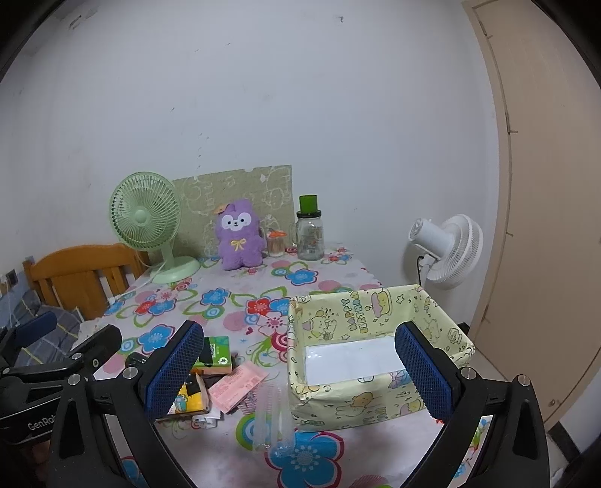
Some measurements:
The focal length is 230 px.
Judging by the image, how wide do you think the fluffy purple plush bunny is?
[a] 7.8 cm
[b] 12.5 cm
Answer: b
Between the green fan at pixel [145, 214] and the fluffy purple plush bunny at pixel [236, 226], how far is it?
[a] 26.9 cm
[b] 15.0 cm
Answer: a
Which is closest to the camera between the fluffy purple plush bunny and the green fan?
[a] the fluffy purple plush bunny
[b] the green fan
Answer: b
